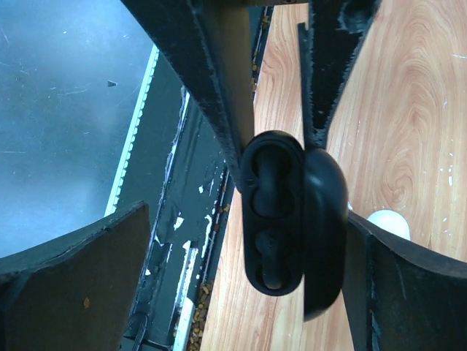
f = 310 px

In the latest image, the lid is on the right.
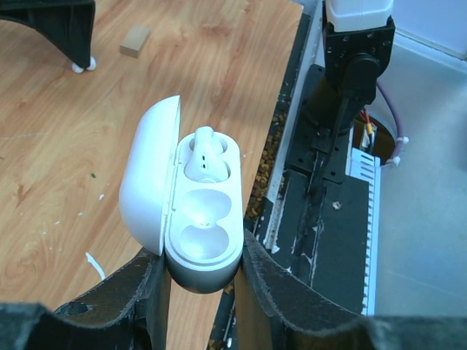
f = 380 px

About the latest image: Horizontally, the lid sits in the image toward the left.
